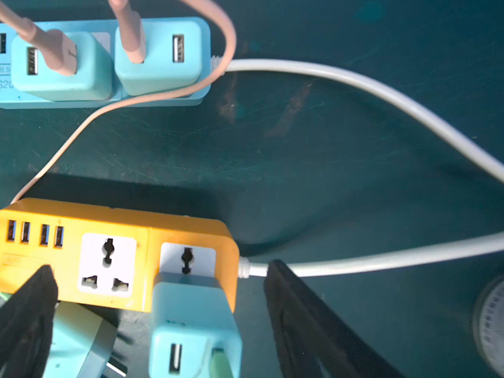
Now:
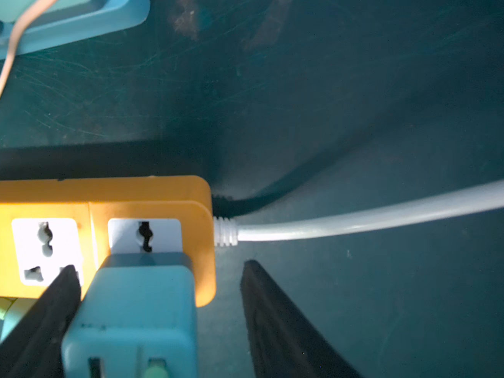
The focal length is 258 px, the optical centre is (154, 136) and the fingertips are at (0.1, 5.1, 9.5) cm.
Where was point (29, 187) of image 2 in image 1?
[93, 210]
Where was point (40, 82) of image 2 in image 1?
[112, 130]
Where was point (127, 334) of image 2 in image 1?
[200, 330]
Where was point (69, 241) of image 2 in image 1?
[127, 257]
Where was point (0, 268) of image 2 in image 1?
[61, 273]
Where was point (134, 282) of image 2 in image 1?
[189, 295]
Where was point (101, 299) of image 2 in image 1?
[170, 305]
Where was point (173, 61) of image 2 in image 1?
[215, 134]
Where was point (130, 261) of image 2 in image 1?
[174, 279]
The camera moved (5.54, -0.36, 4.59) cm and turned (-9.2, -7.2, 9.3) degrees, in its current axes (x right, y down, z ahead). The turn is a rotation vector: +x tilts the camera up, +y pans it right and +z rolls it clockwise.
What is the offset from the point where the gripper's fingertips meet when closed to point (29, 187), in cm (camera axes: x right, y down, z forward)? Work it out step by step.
Same point in image 1: (93, 210)
Lens distortion: small
Without the rotation = (93, 210) rotated by (9.2, 7.2, -9.3) degrees = (137, 172)
Shift in x = 137 − 29 = 108 px
Pixels from centre = 137 − 154 = -17 px
Depth = (focal length × move right − pixels from centre × move ahead) / shift = (258 × 5.54 − (-17) × 4.59) / 108 = (1429.32 − (-78.03)) / 108 = 1507.35 / 108 = 14.0 cm
Right of the camera ≈ -6.8 cm
Down from the camera ≈ 2.6 cm
From the fingertips = (right, down, depth) − fingertips = (-6.8, 2.6, 14.0) − (0.1, 5.1, 9.5) = (-6.9, -2.5, 4.5) cm
Between the fingers? no
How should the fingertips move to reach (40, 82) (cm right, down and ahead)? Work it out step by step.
Same point in image 1: (112, 130)
Lens distortion: small
Without the rotation = (112, 130) rotated by (9.2, 7.2, -9.3) degrees = (141, 93)
Shift in x = 141 − 40 = 101 px
Pixels from centre = 141 − 154 = -13 px
Depth = (focal length × move right − pixels from centre × move ahead) / shift = (258 × 5.54 − (-13) × 4.59) / 101 = (1429.32 − (-59.67)) / 101 = 1488.99 / 101 = 14.7 cm
Right of the camera ≈ -6.6 cm
Down from the camera ≈ -2.9 cm
From the fingertips = (right, down, depth) − fingertips = (-6.6, -2.9, 14.7) − (0.1, 5.1, 9.5) = (-6.7, -8.0, 5.2) cm
Between the fingers? no
